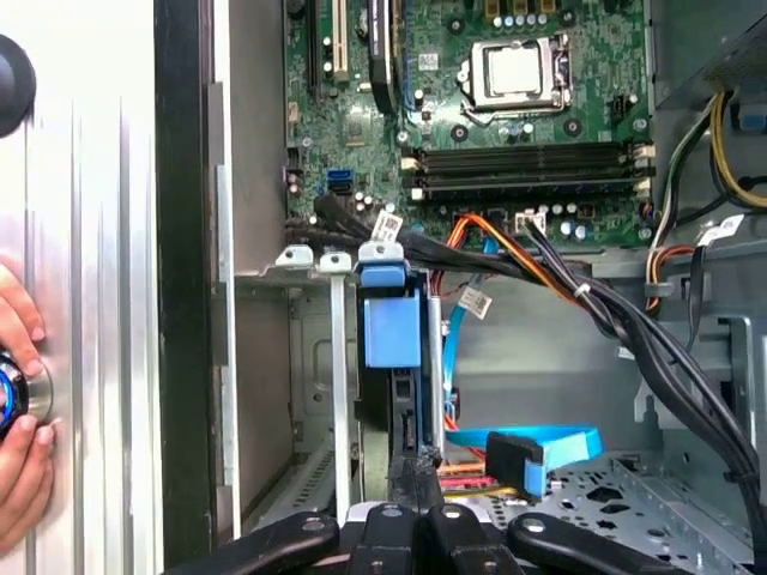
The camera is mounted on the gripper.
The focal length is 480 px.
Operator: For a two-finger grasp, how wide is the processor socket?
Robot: The real-world width of the processor socket is close to 4.9 cm.
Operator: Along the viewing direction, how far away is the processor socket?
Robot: The processor socket lies at roughly 31.4 cm from the camera.
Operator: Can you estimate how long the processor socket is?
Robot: Tip to tip, the processor socket measures about 7.5 cm.
